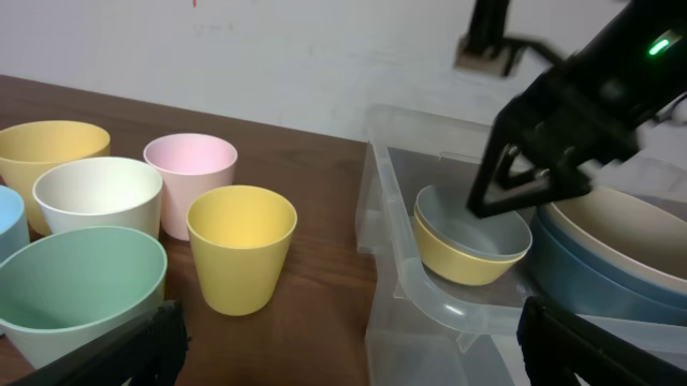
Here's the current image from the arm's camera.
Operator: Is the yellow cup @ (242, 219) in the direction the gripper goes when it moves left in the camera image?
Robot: yes
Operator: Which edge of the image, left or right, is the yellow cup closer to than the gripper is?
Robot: left
